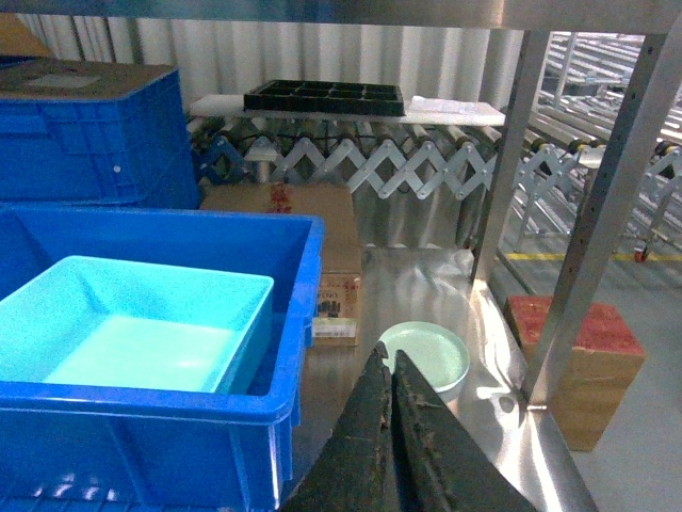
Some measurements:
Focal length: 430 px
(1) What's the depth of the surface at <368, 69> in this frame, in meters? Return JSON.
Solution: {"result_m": 1.660}
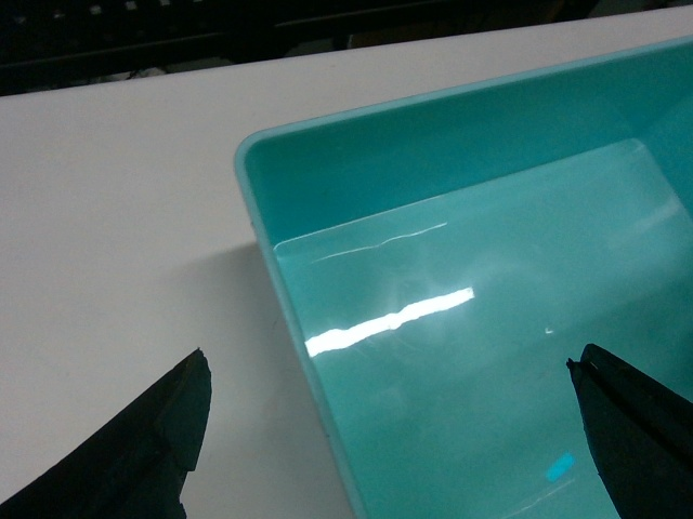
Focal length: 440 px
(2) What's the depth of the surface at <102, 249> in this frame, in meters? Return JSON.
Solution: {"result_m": 0.243}
